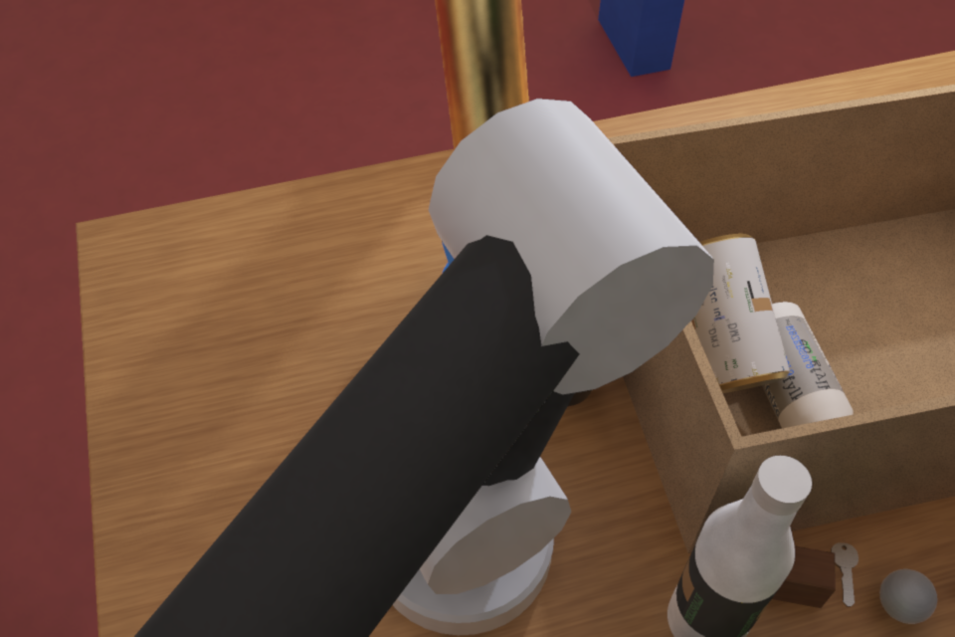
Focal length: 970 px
**Question:** what depth is the key at <846, 566> at
Report lengths in centimeters. Roughly is fine.
**Answer:** 77 cm

**Question:** Find the distance between the bottle at <741, 555> and the camera. Report lengths in centimeters. Roughly is fine.
**Answer:** 60 cm

**Question:** Give me the depth of pixel <579, 395>. Report lengths in centimeters. Roughly is fine.
**Answer:** 84 cm

**Question:** checking depth order, the can at <739, 318> or pixel <920, 207> nearer the camera?
**Answer:** the can at <739, 318>

